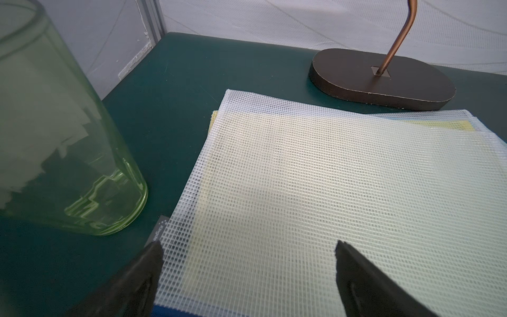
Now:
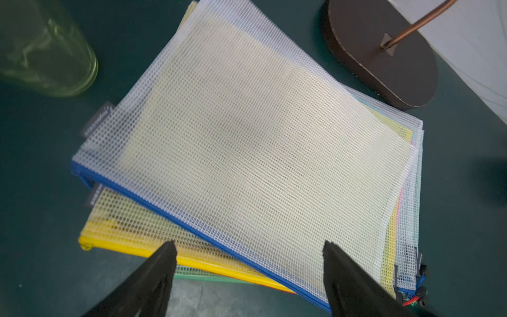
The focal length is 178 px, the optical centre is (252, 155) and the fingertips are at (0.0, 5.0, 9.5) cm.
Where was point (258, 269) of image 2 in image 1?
out of view
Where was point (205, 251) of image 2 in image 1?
out of view
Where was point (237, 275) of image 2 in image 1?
out of view
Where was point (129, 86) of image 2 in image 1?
[179, 194]
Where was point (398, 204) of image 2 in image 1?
out of view
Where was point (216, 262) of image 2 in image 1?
out of view
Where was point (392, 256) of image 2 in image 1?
out of view
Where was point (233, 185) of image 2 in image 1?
[309, 258]
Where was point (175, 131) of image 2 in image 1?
[233, 221]
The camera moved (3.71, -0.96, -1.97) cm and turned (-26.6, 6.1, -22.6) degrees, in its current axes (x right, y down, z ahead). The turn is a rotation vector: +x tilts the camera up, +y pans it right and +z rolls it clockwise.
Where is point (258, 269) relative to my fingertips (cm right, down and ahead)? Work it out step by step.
Same point in image 1: out of view, so can't triangulate
Estimated depth ≈ 17.2 cm
Right of the camera ≈ 0.6 cm
Down from the camera ≈ 10.3 cm
Offset = (right, down, depth) - fingertips = (0.6, 10.3, 17.2) - (0.0, 5.0, 9.5) = (0.6, 5.3, 7.7) cm
Between the fingers? no
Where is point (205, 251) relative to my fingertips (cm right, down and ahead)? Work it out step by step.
Same point in image 1: out of view, so can't triangulate
Estimated depth ≈ 16.6 cm
Right of the camera ≈ -4.4 cm
Down from the camera ≈ 8.4 cm
Offset = (right, down, depth) - fingertips = (-4.4, 8.4, 16.6) - (0.0, 5.0, 9.5) = (-4.4, 3.4, 7.1) cm
Between the fingers? no
